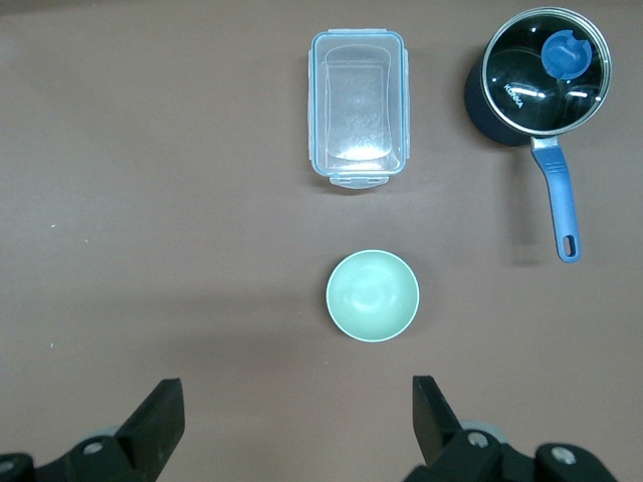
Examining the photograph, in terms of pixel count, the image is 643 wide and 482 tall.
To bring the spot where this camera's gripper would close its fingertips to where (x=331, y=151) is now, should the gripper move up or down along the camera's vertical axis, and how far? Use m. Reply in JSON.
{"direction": "up", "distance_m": 0.191}

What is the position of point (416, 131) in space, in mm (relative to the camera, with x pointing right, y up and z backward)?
(144, 175, -607)

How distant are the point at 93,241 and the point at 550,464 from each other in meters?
0.67

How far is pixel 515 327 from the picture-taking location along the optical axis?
609 mm

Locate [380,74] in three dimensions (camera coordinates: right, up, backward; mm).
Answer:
(82, 244, -562)

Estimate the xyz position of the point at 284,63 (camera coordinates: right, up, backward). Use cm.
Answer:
(-6.1, 28.0, -60.7)

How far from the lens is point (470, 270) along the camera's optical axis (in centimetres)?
60.9

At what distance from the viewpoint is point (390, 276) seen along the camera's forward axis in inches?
23.28

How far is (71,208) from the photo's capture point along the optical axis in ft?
2.01

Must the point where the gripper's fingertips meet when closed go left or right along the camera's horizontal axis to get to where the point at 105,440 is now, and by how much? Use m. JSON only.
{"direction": "left", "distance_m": 0.050}

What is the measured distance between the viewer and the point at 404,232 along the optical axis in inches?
23.98

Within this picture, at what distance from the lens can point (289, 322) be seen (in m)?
0.61

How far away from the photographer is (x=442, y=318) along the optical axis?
61.0 centimetres

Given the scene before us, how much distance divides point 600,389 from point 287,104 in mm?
666

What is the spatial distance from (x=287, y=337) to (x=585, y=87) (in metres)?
0.56

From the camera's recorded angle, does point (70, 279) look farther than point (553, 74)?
Yes

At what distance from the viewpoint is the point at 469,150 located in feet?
1.99

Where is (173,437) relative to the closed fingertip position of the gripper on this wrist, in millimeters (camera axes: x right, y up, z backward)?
(-44, -11, 25)

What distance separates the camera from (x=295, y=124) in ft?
2.00

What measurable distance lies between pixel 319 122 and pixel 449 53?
240 mm

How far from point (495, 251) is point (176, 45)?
598 mm

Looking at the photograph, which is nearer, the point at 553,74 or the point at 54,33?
the point at 553,74

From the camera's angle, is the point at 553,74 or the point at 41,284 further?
the point at 41,284

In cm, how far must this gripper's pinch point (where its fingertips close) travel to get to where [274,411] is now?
50.1

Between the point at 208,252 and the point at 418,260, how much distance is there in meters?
0.33
